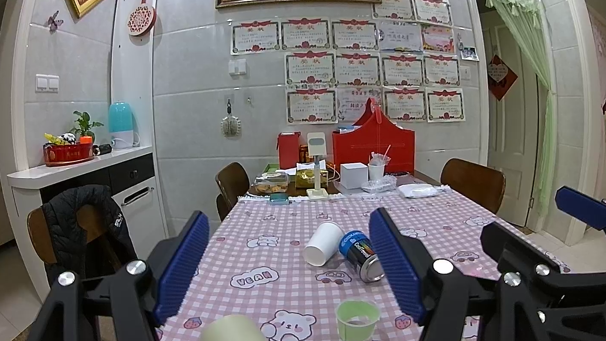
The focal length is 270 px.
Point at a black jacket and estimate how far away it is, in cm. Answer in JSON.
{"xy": [75, 255], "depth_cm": 62.1}
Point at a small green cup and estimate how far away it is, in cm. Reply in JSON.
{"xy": [358, 317], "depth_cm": 32.9}
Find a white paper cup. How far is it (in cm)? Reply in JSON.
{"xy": [324, 242], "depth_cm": 50.5}
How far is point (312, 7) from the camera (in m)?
1.35
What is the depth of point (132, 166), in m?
1.26
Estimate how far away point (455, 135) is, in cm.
137.8
